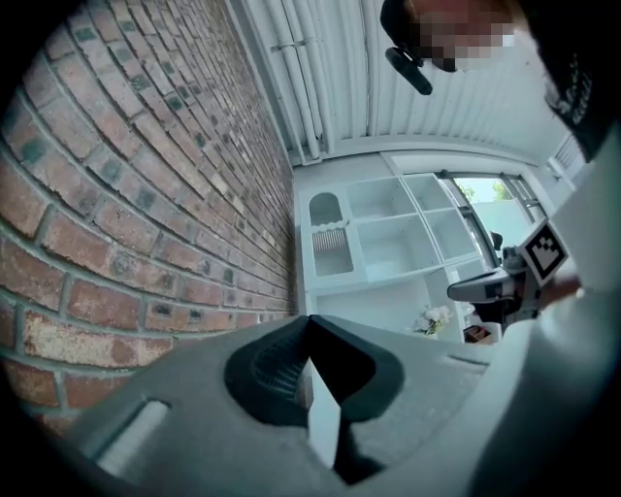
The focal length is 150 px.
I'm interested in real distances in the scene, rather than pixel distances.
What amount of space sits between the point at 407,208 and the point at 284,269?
0.855 meters

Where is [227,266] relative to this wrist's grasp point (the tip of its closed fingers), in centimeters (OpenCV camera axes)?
(-23.3, 0.8, 25.8)

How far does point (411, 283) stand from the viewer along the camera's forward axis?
82.4 centimetres

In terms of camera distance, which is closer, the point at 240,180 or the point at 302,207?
the point at 240,180

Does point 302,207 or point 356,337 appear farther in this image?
point 302,207

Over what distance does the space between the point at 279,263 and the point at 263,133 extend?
0.800 metres

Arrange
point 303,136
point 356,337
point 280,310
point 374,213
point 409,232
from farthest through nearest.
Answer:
1. point 303,136
2. point 374,213
3. point 409,232
4. point 280,310
5. point 356,337

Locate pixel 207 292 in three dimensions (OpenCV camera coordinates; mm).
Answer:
(-230, 109, 281)

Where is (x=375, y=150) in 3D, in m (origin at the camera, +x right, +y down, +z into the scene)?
(0.774, -1.089, 1.459)

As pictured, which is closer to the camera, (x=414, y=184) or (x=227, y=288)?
(x=227, y=288)

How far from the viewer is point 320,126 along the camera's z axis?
136.4cm

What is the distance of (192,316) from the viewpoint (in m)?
0.227

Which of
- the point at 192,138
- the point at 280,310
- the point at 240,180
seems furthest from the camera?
the point at 280,310

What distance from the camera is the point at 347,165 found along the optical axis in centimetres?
150.3

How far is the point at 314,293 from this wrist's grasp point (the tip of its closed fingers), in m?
0.654

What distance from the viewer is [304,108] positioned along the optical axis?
88.9 cm

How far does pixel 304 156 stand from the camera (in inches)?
51.75

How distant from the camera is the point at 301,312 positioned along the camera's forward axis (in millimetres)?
923

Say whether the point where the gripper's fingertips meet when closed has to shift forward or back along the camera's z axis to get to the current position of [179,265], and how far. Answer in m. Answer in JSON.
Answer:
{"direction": "forward", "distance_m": 0.114}

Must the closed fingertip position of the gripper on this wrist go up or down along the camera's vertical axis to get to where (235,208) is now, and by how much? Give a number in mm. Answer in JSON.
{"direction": "up", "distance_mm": 170}

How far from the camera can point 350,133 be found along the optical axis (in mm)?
1472

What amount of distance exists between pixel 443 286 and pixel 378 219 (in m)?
0.498

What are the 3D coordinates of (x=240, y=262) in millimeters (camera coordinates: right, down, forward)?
(-216, 58, 429)

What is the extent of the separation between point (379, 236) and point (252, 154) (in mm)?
875

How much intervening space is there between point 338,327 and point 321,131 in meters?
1.878

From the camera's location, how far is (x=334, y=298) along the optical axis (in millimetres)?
902

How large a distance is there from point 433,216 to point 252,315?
3.525ft
